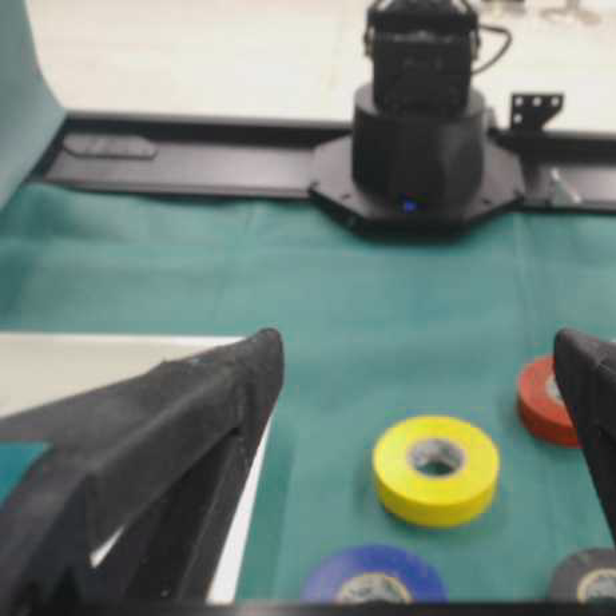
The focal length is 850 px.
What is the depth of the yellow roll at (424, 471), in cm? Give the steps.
Real span ≈ 7.3 cm
Edges: (374, 471), (497, 471)
Span in pixels = 497 - 374 = 123 px
Distance from the camera = focal length × real span / span in pixels = 850 × 7.3 / 123 = 50.4 cm
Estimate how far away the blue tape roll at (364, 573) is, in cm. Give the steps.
Real span ≈ 6.9 cm
Edges: (310, 575), (437, 573)
Span in pixels = √((437 - 310)² + (575 - 573)²) = 127 px
Distance from the camera = focal length × real span / span in pixels = 850 × 6.9 / 127 = 46.2 cm
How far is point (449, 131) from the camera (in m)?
0.757
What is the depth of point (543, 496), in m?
0.513
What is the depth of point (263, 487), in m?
0.510
